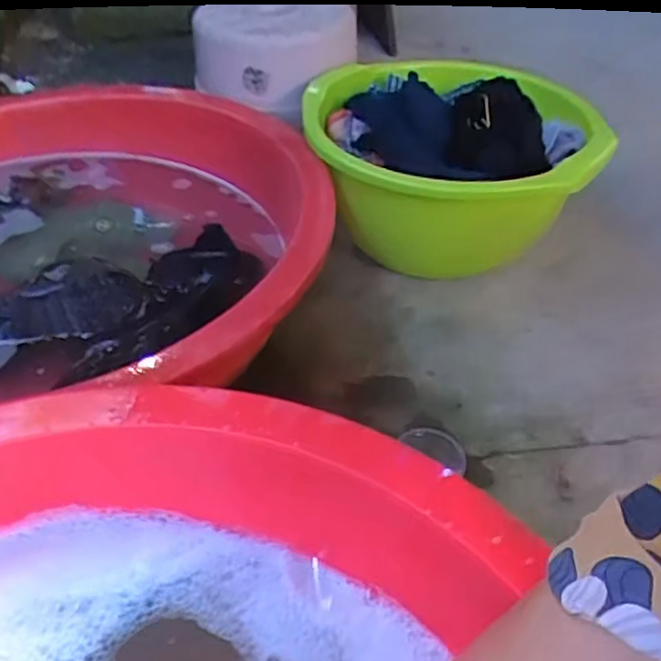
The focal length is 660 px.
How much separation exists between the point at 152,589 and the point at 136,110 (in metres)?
0.692

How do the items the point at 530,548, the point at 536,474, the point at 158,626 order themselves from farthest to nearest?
1. the point at 536,474
2. the point at 158,626
3. the point at 530,548

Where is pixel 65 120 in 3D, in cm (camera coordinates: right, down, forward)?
(-40.2, -31.9, 99.3)

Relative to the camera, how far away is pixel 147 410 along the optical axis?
50.0cm

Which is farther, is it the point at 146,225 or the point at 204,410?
the point at 146,225

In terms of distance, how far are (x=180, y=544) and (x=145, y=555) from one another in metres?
0.027

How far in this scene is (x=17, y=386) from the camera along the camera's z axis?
680mm

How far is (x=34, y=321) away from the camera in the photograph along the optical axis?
0.718 meters

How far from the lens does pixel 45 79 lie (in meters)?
1.403

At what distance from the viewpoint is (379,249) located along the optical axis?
2.867ft

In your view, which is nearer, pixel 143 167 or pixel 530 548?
pixel 530 548

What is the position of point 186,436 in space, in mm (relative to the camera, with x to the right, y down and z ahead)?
(-110, 81, 500)

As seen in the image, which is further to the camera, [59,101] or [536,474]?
[59,101]

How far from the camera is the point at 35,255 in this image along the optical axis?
83.2 centimetres

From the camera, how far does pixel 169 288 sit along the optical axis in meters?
0.786

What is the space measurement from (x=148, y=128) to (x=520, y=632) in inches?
33.62

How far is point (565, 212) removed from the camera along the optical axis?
0.908 m

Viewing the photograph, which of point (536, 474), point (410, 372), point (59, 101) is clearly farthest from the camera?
point (59, 101)

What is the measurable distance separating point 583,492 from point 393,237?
37.7 cm

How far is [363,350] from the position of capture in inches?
32.04

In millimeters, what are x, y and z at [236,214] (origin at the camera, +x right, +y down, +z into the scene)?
(-135, -168, 943)

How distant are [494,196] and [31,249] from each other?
0.576m

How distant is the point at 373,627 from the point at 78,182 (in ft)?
2.391
